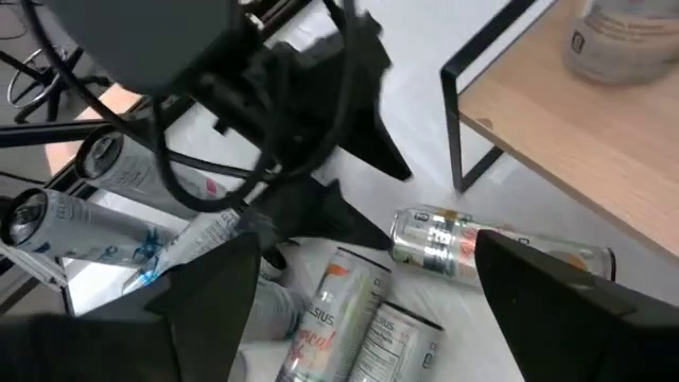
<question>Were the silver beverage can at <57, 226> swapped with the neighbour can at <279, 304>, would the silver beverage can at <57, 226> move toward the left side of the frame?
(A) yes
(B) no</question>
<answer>B</answer>
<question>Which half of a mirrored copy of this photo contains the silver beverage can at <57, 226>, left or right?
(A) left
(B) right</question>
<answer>B</answer>
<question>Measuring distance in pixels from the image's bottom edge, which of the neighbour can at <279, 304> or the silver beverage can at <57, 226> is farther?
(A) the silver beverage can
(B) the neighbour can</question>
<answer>A</answer>
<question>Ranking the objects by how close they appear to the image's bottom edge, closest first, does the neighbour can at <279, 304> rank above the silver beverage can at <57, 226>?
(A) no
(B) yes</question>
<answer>B</answer>
